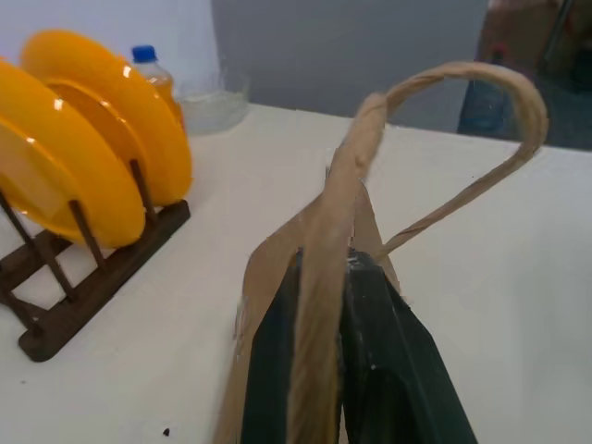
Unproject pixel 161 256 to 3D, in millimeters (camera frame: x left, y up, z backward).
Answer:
(141, -35, -377)

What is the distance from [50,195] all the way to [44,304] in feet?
0.346

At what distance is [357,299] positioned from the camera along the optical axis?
0.234ft

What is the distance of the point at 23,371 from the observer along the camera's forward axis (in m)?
0.281

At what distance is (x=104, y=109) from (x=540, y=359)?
402 millimetres

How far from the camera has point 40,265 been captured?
36.2 cm

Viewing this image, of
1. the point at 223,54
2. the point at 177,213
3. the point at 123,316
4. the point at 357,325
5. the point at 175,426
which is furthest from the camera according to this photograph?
the point at 223,54

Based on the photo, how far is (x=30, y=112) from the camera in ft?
0.807

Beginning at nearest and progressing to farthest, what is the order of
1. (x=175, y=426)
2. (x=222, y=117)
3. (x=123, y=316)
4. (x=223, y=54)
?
(x=175, y=426) → (x=123, y=316) → (x=222, y=117) → (x=223, y=54)

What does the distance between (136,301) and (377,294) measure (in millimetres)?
313

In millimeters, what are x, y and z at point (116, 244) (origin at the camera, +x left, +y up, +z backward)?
(175, -21, -348)

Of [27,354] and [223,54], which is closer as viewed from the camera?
[27,354]

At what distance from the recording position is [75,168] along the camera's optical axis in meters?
0.266

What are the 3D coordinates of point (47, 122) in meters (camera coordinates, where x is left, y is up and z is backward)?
(0.174, 0.070, -0.251)

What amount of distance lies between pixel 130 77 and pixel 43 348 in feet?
0.746

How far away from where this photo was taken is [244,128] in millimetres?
616

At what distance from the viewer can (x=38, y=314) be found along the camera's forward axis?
315mm

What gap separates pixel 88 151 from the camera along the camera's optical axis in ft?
0.855

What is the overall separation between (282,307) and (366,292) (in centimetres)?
1.8

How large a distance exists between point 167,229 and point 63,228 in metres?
0.098

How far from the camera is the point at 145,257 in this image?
1.211 ft

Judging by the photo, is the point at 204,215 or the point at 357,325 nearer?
the point at 357,325

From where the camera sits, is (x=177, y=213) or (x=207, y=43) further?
(x=207, y=43)
